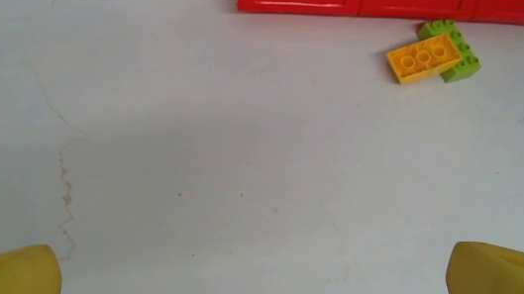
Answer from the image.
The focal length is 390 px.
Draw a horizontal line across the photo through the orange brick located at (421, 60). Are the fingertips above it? No.
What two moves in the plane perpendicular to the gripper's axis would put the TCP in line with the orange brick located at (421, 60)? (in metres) It's 0.17 m right and 0.04 m down.
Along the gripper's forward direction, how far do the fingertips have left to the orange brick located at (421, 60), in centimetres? About 30 cm.
